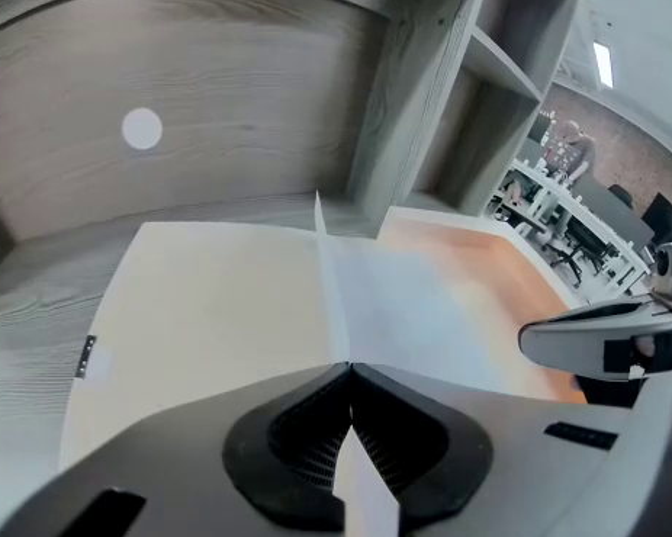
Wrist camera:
**Need depth of point (240, 357) from the camera.**
15.5 centimeters.

**depth check: point (257, 158) vs point (536, 238), which is farther**
Point (536, 238).

**Depth to point (341, 185), please.**
36.9 centimeters.

**What depth would a depth sensor at the camera report for point (344, 145)?**
31.5 centimeters.

**What's the difference between how far point (347, 163) is and how far point (275, 370) is from the camera?**
18.2 centimeters.

